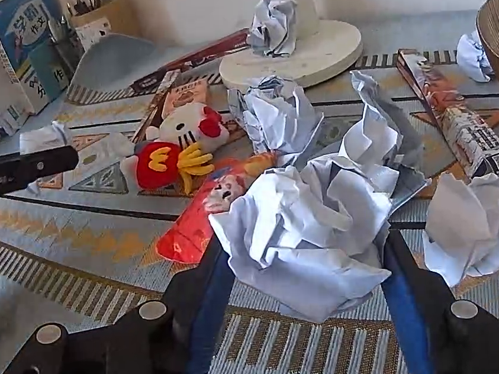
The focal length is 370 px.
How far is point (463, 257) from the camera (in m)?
0.13
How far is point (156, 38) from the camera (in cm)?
53.5
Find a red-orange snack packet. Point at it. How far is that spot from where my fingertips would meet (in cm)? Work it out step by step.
Where the fingertips would meet: pixel (306, 247), depth ~ 12.9 cm
Red-orange snack packet: pixel (189, 235), depth ~ 19.3 cm
Ahead = object depth - fingertip depth = 19.3 - 12.9 = 6.4 cm
Right of the fingertips ~ -6.5 cm
Down from the fingertips ~ 1.3 cm
Distance = sqrt(ahead**2 + right**2 + down**2) = sqrt(6.4**2 + (-6.5)**2 + 1.3**2) = 9.2 cm
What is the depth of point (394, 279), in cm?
9.5
